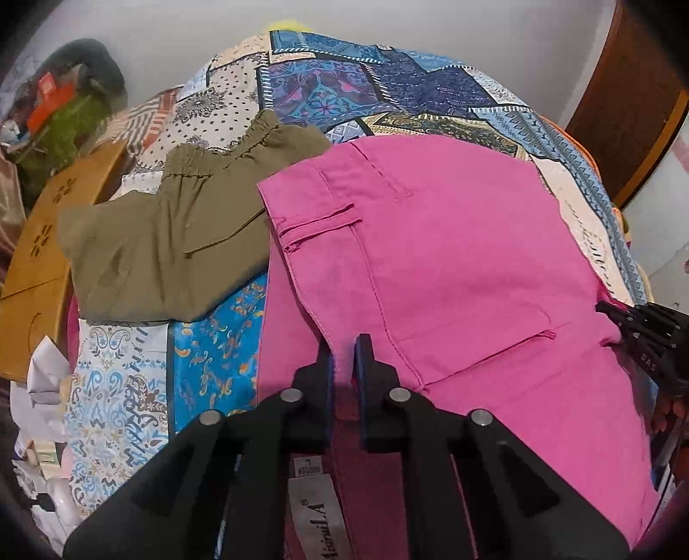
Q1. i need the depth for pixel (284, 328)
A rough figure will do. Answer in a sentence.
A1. I'd estimate 13 centimeters.

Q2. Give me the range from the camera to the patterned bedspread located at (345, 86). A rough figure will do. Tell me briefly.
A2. About 37 centimeters.

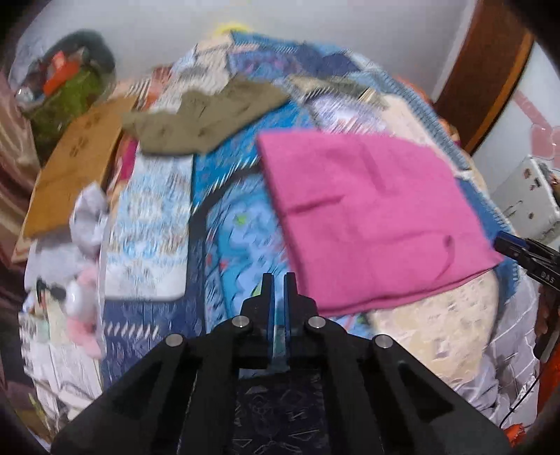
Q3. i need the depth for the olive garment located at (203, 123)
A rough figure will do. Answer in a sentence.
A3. I'd estimate 41 centimeters.

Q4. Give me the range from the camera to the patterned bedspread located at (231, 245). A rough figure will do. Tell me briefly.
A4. About 19 centimeters.

